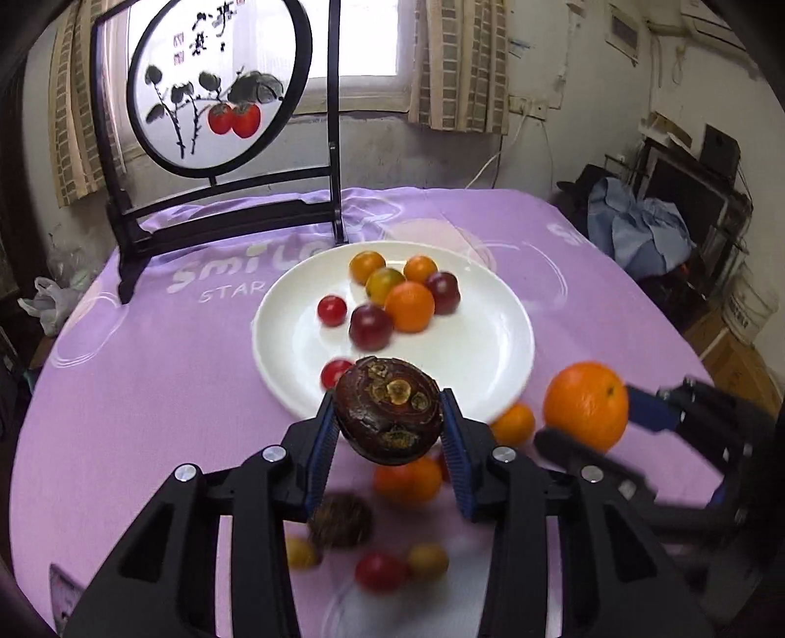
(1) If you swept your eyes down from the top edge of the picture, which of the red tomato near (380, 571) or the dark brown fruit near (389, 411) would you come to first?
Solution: The dark brown fruit.
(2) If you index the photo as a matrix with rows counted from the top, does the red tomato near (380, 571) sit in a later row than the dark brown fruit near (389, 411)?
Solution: Yes.
